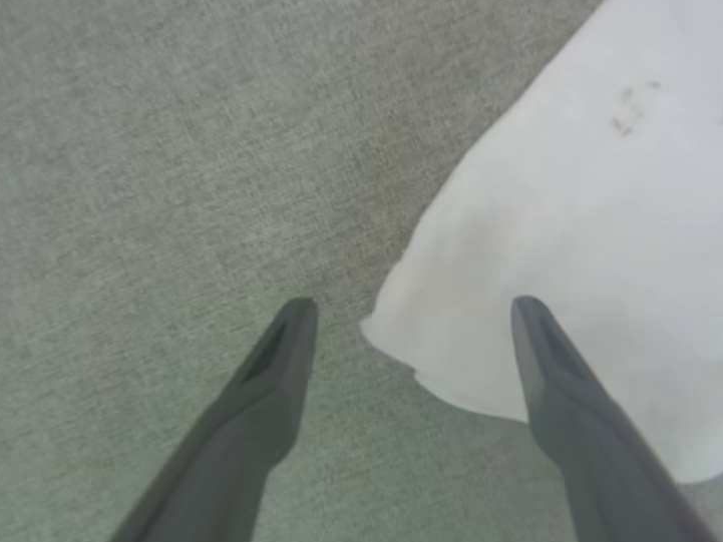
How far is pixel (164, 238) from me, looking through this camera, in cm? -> around 13.2 cm
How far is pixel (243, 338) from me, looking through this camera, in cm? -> around 12.9 cm
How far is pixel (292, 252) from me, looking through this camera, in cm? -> around 12.6 cm
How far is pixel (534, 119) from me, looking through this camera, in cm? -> around 11.4 cm
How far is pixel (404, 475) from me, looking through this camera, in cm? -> around 12.2 cm
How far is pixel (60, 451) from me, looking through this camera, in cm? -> around 14.0 cm
